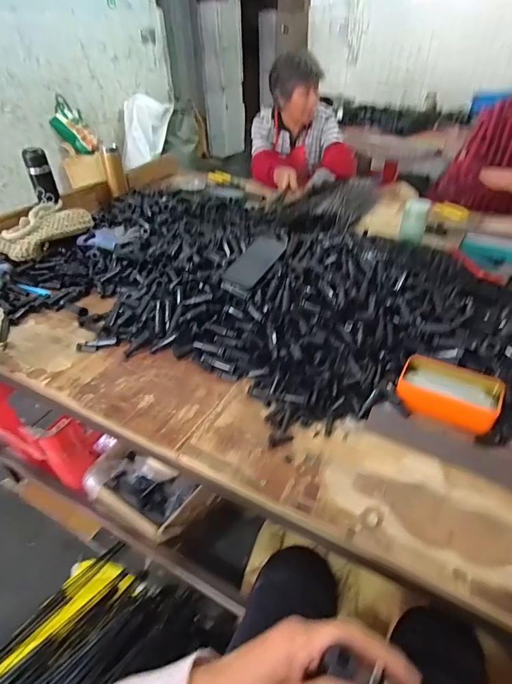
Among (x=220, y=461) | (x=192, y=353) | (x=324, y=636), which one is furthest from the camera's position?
(x=192, y=353)

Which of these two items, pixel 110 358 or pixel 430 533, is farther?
pixel 110 358

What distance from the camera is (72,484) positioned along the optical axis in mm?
1096

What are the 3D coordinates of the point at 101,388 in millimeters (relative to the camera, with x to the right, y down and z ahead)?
(-267, 81, 673)

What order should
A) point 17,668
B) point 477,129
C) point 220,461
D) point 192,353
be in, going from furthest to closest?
point 477,129, point 17,668, point 192,353, point 220,461

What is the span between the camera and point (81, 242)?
1003 mm

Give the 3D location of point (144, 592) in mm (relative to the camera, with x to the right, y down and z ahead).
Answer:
(-294, 660, 1027)

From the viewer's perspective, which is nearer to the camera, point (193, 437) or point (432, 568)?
point (432, 568)

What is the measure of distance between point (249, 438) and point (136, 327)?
34.2 cm

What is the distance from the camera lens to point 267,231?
90.0 cm

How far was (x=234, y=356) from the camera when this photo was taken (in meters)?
0.688

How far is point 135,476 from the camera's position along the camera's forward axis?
113.3cm

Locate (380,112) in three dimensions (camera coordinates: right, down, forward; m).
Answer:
(0.711, -1.311, 2.228)

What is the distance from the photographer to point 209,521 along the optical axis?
1185 millimetres

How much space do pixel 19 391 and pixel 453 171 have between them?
1487mm

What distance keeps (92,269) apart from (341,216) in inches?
25.81

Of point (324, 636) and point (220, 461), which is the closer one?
point (324, 636)

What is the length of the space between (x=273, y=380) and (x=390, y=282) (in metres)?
0.316

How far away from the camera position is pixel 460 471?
0.534m

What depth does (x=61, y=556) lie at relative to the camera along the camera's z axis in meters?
1.156

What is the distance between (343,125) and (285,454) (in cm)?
218.9

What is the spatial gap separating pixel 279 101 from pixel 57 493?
155.4cm

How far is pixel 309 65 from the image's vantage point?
1.275 meters
